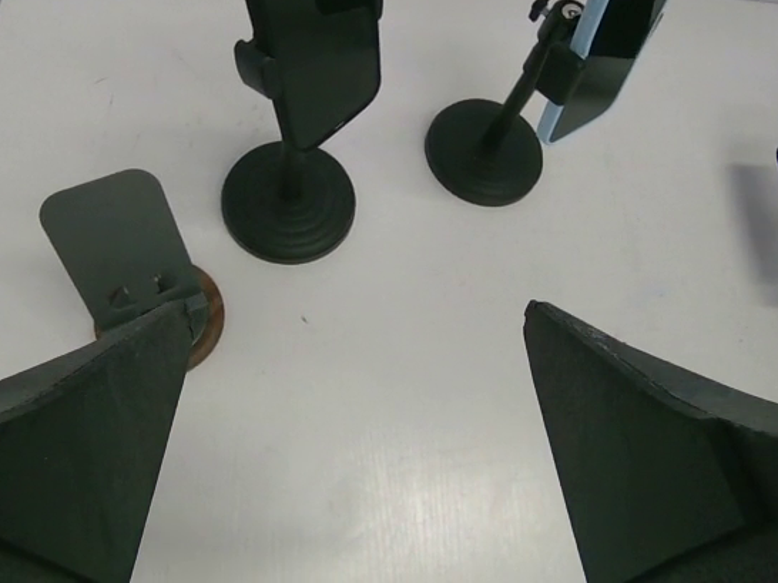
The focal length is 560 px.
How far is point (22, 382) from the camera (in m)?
0.091
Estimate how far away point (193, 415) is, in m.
0.397
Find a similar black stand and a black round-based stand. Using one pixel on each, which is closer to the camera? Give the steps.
Similar black stand: at (482, 148), depth ≈ 50.9 cm
Black round-based stand: at (289, 201), depth ≈ 45.8 cm
Compare the depths: 45.8 < 50.9
Closer to the camera: black round-based stand
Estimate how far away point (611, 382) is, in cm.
10.0
